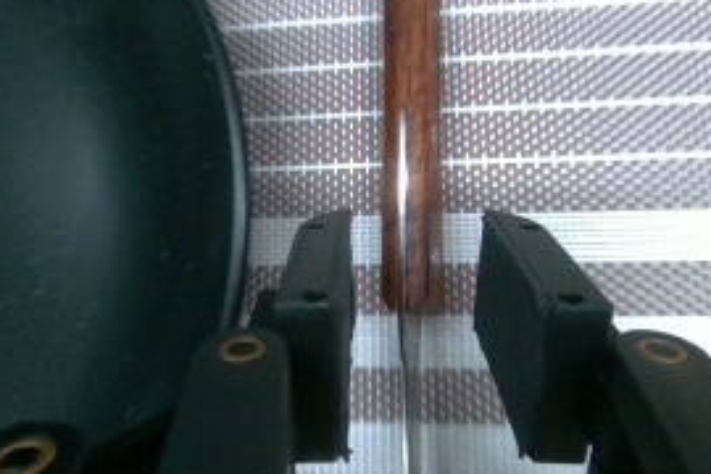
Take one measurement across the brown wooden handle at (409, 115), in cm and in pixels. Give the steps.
Real span ≈ 1.2 cm
Edge pixels: (385, 115), (438, 115)
Apparent span = 438 − 385 = 53 px
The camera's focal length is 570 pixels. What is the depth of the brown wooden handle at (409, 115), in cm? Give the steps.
Depth = focal length × real span ÷ apparent span = 570 × 1.2 ÷ 53 = 12.9 cm
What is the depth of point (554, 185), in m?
0.126
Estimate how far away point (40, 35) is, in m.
0.140
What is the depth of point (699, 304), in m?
0.117
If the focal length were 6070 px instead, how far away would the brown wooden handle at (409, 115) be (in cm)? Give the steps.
Depth = focal length × real span ÷ apparent span = 6070 × 1.2 ÷ 53 = 137.4 cm
